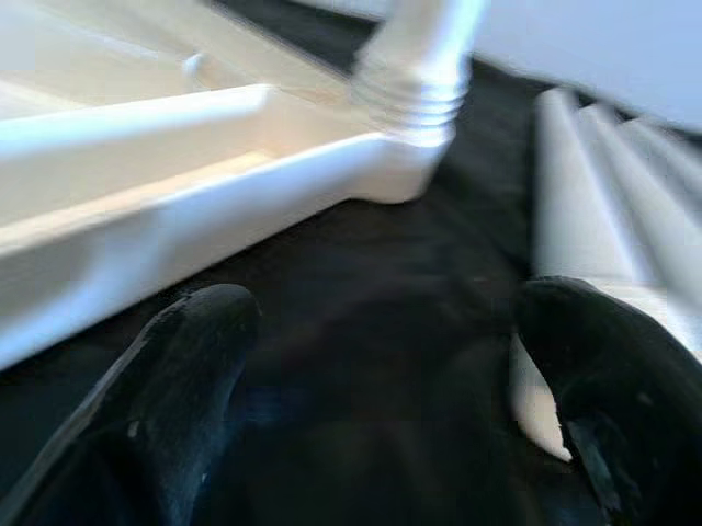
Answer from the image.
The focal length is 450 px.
Estimate the real-world distance between the spot at (648, 374) and the spot at (169, 230). Tell me briefly. -> roughly 0.119 metres
distance from camera to the spot at (210, 339)? Tell me briefly. -> Around 0.077 metres.
What's the range from the camera to the spot at (23, 241)? Answer in a sentence. -> The depth is 0.096 metres.
Give me the depth of the spot at (170, 253). Tell me briefly. -> 0.134 metres from the camera.
Any idea how far the spot at (170, 253) is from the spot at (210, 339)? Tell me briefly. -> approx 0.067 metres
